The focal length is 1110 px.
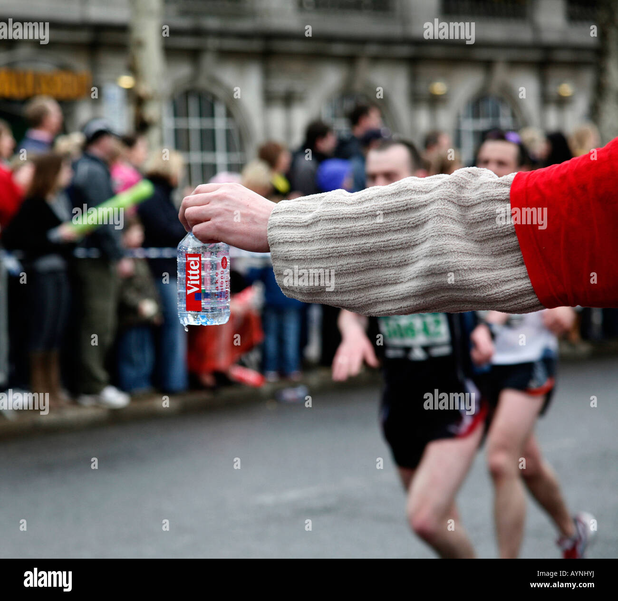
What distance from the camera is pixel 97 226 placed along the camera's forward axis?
937 centimetres

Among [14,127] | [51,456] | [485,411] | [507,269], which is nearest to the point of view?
[507,269]

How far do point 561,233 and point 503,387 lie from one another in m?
3.48

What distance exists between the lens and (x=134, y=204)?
9789mm

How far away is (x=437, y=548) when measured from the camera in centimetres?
440

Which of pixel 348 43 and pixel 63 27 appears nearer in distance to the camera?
pixel 63 27

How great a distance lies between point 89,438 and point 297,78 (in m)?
19.2

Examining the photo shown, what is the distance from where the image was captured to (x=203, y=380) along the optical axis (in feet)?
34.4

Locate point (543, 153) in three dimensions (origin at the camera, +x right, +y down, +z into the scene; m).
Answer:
(2.69, -1.69, 12.75)

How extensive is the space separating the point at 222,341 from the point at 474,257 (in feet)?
28.1

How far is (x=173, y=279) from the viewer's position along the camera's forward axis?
402 inches

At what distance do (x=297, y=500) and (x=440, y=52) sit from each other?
24.0m

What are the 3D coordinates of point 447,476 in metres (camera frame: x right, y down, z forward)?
(0.55, 0.71, 4.47)

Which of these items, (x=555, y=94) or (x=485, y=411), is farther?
(x=555, y=94)

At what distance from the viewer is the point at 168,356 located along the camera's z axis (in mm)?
10227

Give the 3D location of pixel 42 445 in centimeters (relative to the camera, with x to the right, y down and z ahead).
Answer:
(-206, 112, 859)

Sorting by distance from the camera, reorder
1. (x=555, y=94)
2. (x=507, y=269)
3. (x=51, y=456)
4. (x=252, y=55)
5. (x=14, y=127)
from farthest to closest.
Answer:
(x=555, y=94)
(x=252, y=55)
(x=14, y=127)
(x=51, y=456)
(x=507, y=269)

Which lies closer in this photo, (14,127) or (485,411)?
(485,411)

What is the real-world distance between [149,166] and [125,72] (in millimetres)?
14763

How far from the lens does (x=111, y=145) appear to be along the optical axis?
32.4ft

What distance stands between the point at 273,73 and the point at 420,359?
22569mm

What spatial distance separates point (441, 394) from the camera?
4.65 meters

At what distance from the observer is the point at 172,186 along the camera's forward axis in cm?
988
